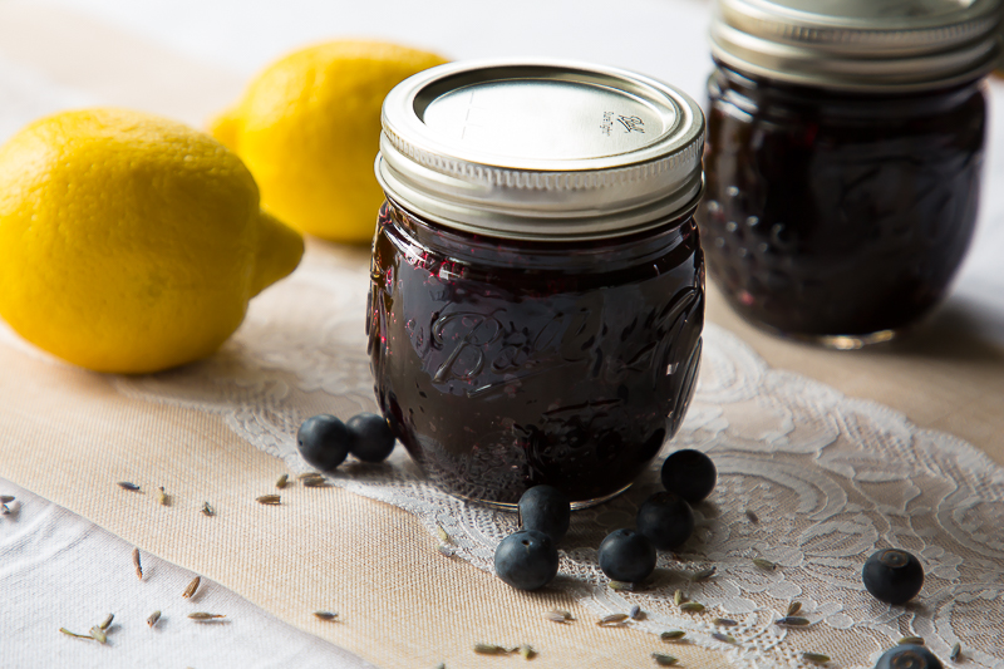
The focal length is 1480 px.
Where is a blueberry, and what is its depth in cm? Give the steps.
Location: (526, 560)
Endpoints: (495, 560), (556, 560)
Span in the image = 556 − 495 = 61 px
Actual span ≈ 1.4 cm
Distance = focal length × actual span / span in the image = 1480 × 1.4 / 61 = 34.0 cm
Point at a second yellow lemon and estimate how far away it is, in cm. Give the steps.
Location: (320, 133)
Endpoints: (285, 221), (355, 40)
Span in the image = √((355 − 285)² + (221 − 40)²) = 194 px
Actual span ≈ 6.0 cm
Distance = focal length × actual span / span in the image = 1480 × 6.0 / 194 = 45.8 cm
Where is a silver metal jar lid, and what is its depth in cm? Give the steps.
Location: (540, 148)
Endpoints: (382, 141), (700, 156)
Span in the image = √((700 − 382)² + (156 − 141)²) = 318 px
Actual span ≈ 7.1 cm
Distance = focal length × actual span / span in the image = 1480 × 7.1 / 318 = 33.0 cm
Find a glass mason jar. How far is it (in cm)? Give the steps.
Location: (536, 276)
Endpoints: (513, 502), (544, 65)
Span in the image = √((544 − 513)² + (502 − 65)²) = 438 px
Actual span ≈ 9.9 cm
Distance = focal length × actual span / span in the image = 1480 × 9.9 / 438 = 33.5 cm
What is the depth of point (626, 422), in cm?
34.4
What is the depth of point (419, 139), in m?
0.325
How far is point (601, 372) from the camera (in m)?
0.333
